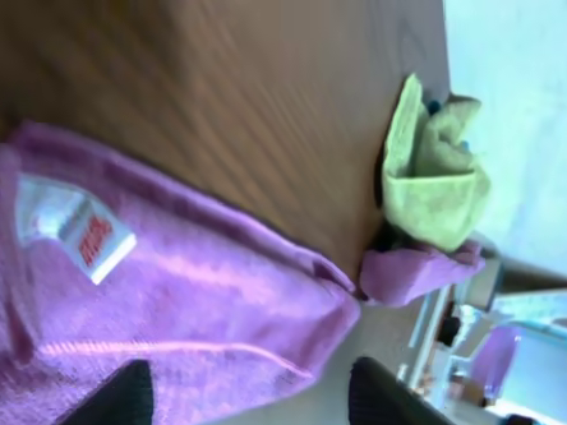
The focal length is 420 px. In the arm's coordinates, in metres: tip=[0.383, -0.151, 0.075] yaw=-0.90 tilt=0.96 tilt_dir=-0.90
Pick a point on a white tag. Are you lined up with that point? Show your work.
White tag: pixel (63, 215)
Where the gripper would land if lowered straight down: (41, 269)
Offset right in the picture ≈ 0.008 m
Offset up in the picture ≈ 0.018 m
Picture right, in the arm's axes = (cos(yaw), sin(yaw)) = (cos(-0.90), sin(-0.90)) = (0.622, -0.783)
Picture up, in the arm's axes = (-sin(yaw), cos(yaw)) = (0.783, 0.622)
Move = offset right × picture right + offset up × picture up = 0.008 × (0.622, -0.783) + 0.018 × (0.783, 0.622) = (0.019, 0.005) m
New position = tip + move = (0.383, -0.151) + (0.019, 0.005) = (0.402, -0.146) m
Length of the move = √(0.019² + 0.005²) = 0.01965 m
Lined up (within 0.02 m)? 0.01965 < 0.02, so yes
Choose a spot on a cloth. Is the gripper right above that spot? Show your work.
Cloth: pixel (434, 178)
Where the gripper would land if lowered straight down: (41, 269)
Offset right in the picture ≈ 0.376 m
Offset up in the picture ≈ -0.061 m, after correcting for the viewing angle (in raw pixels, the point is above the landing spot)
Picture right, in the arm's axes = (cos(yaw), sin(yaw)) = (cos(-0.90), sin(-0.90)) = (0.622, -0.783)
Picture up, in the arm's axes = (-sin(yaw), cos(yaw)) = (0.783, 0.622)
Move = offset right × picture right + offset up × picture up = 0.376 × (0.622, -0.783) + (-0.061) × (0.783, 0.622) = (0.186, -0.332) m
New position = tip + move = (0.383, -0.151) + (0.186, -0.332) = (0.569, -0.483) m
Length of the move = √(0.186² + (-0.332)²) = 0.381 m
Lined up (within 0.02 m)? 0.381 ≥ 0.02, so no
